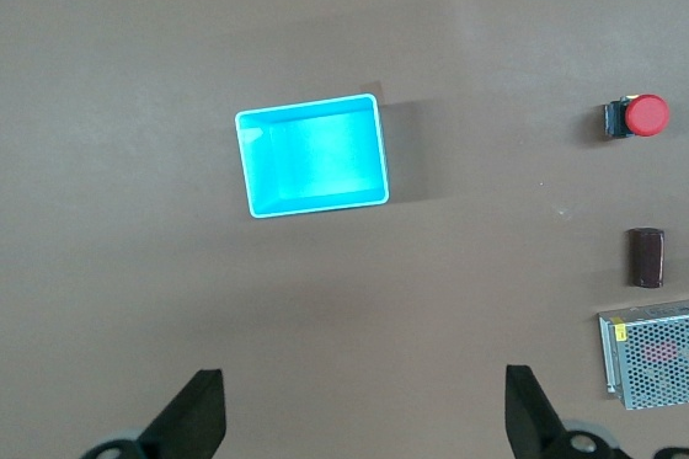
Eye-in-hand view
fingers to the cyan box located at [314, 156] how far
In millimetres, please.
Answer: 411 mm in a straight line.
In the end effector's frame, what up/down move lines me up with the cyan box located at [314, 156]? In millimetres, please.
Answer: Move the gripper 76 mm up.
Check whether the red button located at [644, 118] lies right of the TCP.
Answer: yep
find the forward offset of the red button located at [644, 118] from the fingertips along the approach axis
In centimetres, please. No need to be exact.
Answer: Something like 29 cm.
